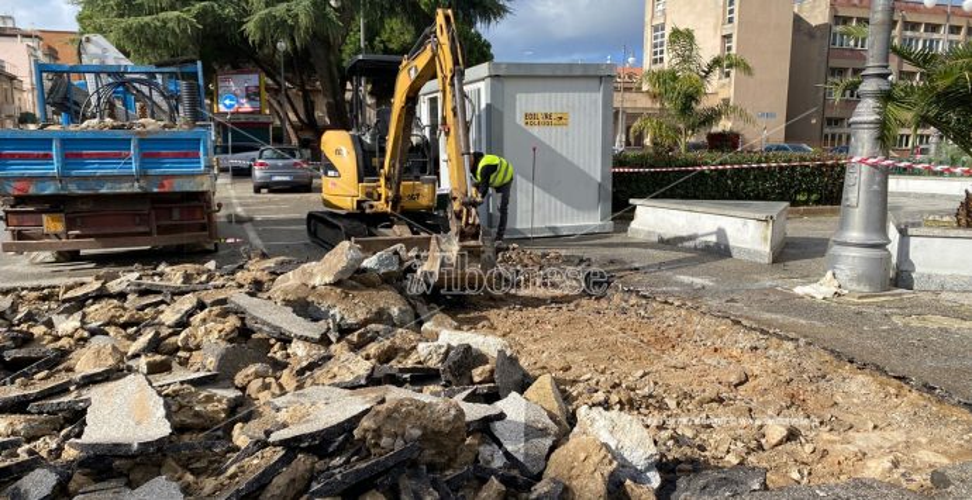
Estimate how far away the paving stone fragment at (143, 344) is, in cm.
534.0
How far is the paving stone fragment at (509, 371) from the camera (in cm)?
460.5
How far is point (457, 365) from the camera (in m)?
4.750
